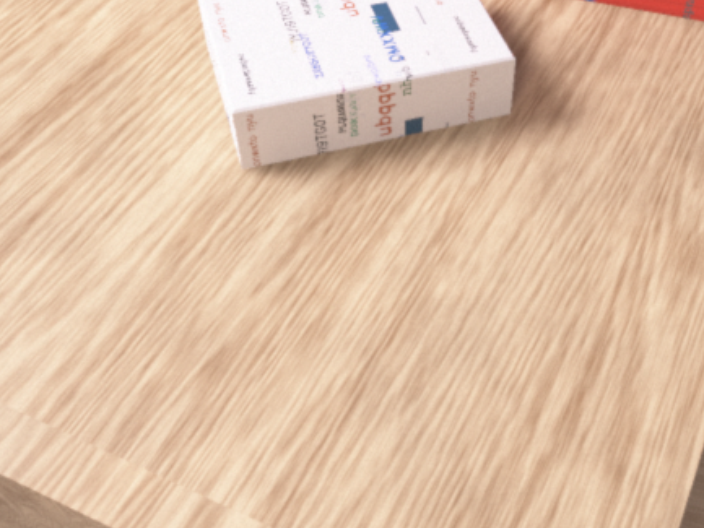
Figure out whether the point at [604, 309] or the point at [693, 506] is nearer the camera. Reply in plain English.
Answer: Between the point at [693, 506] and the point at [604, 309], the one closer to the camera is the point at [604, 309].
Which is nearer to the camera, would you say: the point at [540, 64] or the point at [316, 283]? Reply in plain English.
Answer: Of the point at [540, 64] and the point at [316, 283], the camera is closer to the point at [316, 283].
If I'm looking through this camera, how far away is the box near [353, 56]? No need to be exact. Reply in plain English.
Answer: The camera is separated from the box near [353, 56] by 305 millimetres.
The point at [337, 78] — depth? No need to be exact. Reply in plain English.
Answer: Judging by eye, the point at [337, 78] is 298 millimetres from the camera.
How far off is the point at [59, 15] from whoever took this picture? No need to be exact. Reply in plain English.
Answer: From the lens, the point at [59, 15] is about 366 millimetres away.
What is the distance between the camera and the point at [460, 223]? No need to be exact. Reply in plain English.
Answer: The distance between the lens and the point at [460, 223] is 291 millimetres.
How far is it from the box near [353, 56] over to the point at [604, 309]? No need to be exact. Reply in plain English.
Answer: The estimated distance from the point at [604, 309] to the box near [353, 56] is 112 millimetres.
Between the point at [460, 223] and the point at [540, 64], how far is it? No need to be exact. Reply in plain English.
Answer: Between the point at [540, 64] and the point at [460, 223], the distance is 83 millimetres.
